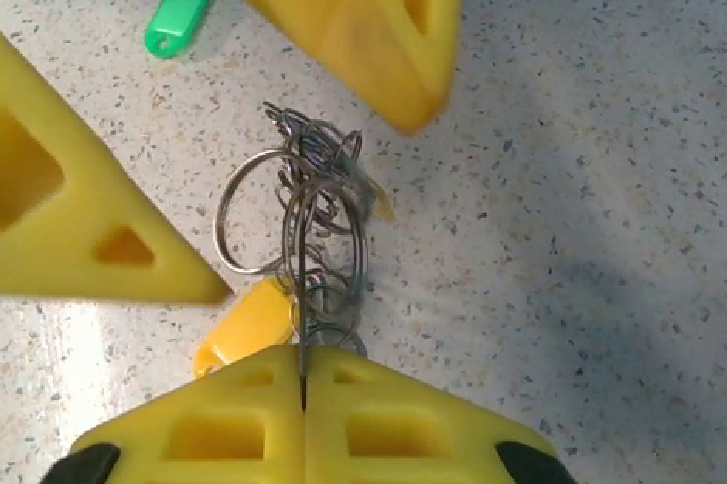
Input: Should someone behind the camera, looking the same way, grab the green key at (178, 10) with their left or right hand if they want to reach across their body?
Output: right
Input: Hit the yellow key at (248, 325) sideways toward the nearest side edge of the frame. Which way is that, right or left?
Output: left
Input: If y increases upward from the bottom of the image, is the y of the green key at (178, 10) minus the y of the yellow key at (248, 325) negative or positive?
Output: positive
Input: Turning the image 90 degrees counterclockwise, in which half would the green key at (178, 10) land, top or bottom?
Output: bottom
